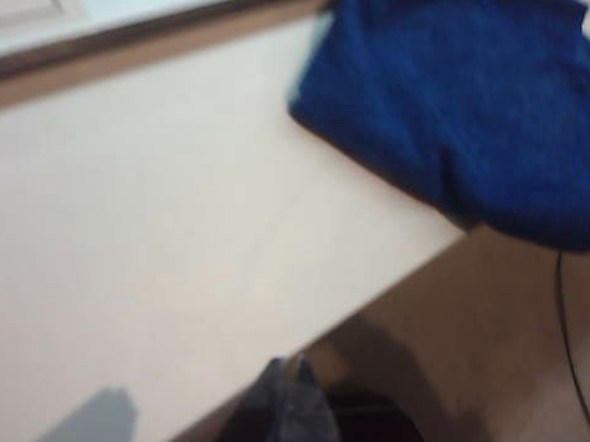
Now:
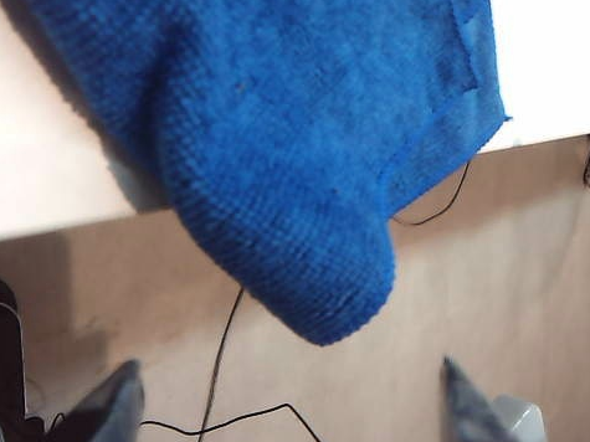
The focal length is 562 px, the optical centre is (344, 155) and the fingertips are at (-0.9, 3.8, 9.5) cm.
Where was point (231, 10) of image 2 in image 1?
[455, 130]
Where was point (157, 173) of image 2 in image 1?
[465, 207]
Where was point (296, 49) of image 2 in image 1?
[490, 128]
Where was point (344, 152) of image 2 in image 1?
[545, 159]
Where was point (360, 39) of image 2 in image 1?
[518, 104]
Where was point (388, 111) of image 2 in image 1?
[555, 126]
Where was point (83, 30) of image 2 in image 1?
[413, 170]
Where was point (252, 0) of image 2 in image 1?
[460, 121]
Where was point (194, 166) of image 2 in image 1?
[479, 195]
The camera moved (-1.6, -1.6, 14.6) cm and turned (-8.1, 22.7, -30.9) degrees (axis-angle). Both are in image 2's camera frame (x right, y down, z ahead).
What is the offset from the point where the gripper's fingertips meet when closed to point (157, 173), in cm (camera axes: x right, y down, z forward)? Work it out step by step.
Match in image 1: (465, 207)
Lens distortion: small
With the camera's turn undone = (465, 207) rotated by (8.1, -22.7, 30.9) degrees = (227, 125)
Parallax in x = 227 − 157 = 70 px
Pixels from centre = 227 − 344 = -117 px
Depth = (focal length × move right − pixels from centre × move ahead) ÷ parallax = (562 × (-1.6) − (-117) × 14.6) ÷ 70 = (-899.2 − (-1708.2)) ÷ 70 = 809 ÷ 70 = 11.6 cm
Right of the camera = (x − centre x) × depth ÷ focal length = (157 − 344) × 11.6 ÷ 562 = -3.9 cm
Down from the camera = (y − centre y) × depth ÷ focal length = (173 − 155) × 11.6 ÷ 562 = 0.4 cm
From the fingertips = (right, down, depth) − fingertips = (-3.9, 0.4, 11.6) − (-0.9, 3.8, 9.5) = (-3.0, -3.4, 2.1) cm
Between the fingers? no
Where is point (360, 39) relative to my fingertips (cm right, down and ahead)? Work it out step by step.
Match in image 1: (518, 104)
Lens distortion: small
With the camera's turn undone = (518, 104) rotated by (8.1, -22.7, 30.9) degrees = (323, 66)
Parallax in x = 323 − 360 = -37 px
Pixels from centre = 323 − 344 = -21 px
Depth = (focal length × move right − pixels from centre × move ahead) ÷ parallax = (562 × (-1.6) − (-21) × 14.6) ÷ (-37) = (-899.2 − (-306.6)) ÷ (-37) = -592.6 ÷ (-37) = 16.0 cm
Right of the camera = (x − centre x) × depth ÷ focal length = (360 − 344) × 16.0 ÷ 562 = 0.5 cm
Down from the camera = (y − centre y) × depth ÷ focal length = (39 − 155) × 16.0 ÷ 562 = -3.3 cm
From the fingertips = (right, down, depth) − fingertips = (0.5, -3.3, 16.0) − (-0.9, 3.8, 9.5) = (1.4, -7.1, 6.5) cm
Between the fingers? no
